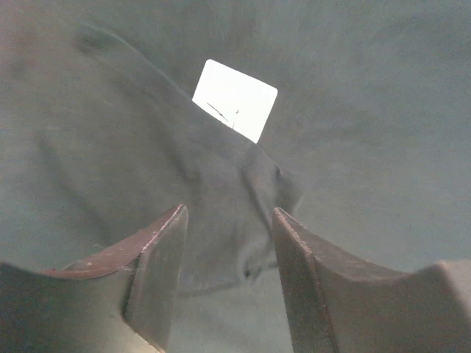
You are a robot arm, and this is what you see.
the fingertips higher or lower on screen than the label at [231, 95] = lower
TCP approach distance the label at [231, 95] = 80 mm
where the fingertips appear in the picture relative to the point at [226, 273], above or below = above
